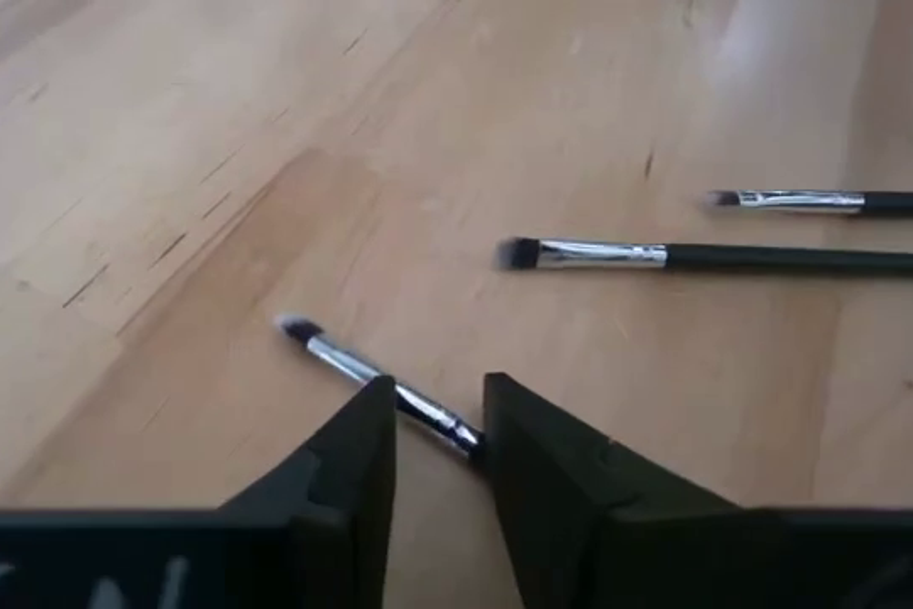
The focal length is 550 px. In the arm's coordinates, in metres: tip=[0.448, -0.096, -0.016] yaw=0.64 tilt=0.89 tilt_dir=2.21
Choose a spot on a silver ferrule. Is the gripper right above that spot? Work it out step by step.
Silver ferrule: at (354, 364)
Going straight down, the gripper lands at: (442, 404)
Offset right in the picture ~ -0.017 m
Offset up in the picture ~ 0.001 m
Picture right, in the arm's axes = (cos(yaw), sin(yaw)) = (cos(0.64), sin(0.64)) = (0.802, 0.597)
Picture up, in the arm's axes = (-sin(yaw), cos(yaw)) = (-0.597, 0.802)
Move = offset right * picture right + offset up * picture up = -0.017 * (0.802, 0.597) + 0.001 * (-0.597, 0.802) = (-0.014, -0.009) m
New position = tip + move = (0.448, -0.096) + (-0.014, -0.009) = (0.434, -0.105) m
Length of the move = sqrt((-0.014)**2 + (-0.009)**2) = 0.017 m
Lined up (within 0.02 m)? 0.017 < 0.02, so yes
